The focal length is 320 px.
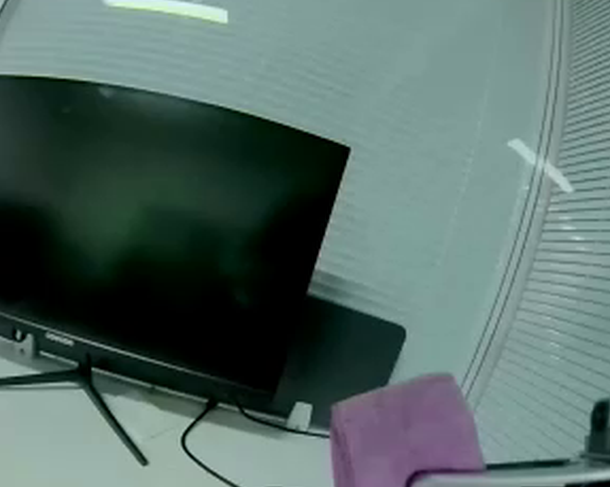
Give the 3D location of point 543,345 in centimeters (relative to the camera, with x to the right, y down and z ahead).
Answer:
(47.9, 17.3, 54.1)

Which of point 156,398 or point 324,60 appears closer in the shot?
point 156,398

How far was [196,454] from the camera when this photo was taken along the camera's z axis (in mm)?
361

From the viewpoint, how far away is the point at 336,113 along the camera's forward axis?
0.611 m

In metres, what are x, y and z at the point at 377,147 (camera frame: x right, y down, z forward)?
(0.134, -0.183, 0.621)

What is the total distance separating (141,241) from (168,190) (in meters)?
0.072

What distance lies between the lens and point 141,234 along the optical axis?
38.4 centimetres

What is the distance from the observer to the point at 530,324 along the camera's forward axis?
1.937 ft

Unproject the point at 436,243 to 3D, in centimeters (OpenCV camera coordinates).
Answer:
(26.0, -0.8, 63.0)

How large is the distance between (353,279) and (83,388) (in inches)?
20.04

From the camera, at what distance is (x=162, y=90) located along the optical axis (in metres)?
0.565

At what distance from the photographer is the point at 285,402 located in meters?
0.525

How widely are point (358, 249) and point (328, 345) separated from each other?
186 millimetres

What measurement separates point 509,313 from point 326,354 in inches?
16.66

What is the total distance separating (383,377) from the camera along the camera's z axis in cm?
55.8

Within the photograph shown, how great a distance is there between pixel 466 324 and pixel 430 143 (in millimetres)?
374

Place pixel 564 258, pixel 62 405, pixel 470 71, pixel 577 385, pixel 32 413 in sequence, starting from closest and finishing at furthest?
pixel 32 413 → pixel 62 405 → pixel 577 385 → pixel 564 258 → pixel 470 71

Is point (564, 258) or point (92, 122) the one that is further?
point (564, 258)

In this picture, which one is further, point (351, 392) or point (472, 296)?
point (472, 296)

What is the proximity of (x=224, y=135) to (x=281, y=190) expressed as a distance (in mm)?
101

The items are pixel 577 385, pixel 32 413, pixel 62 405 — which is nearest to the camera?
pixel 32 413

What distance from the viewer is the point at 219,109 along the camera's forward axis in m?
0.412

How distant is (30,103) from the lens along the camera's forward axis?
1.233ft
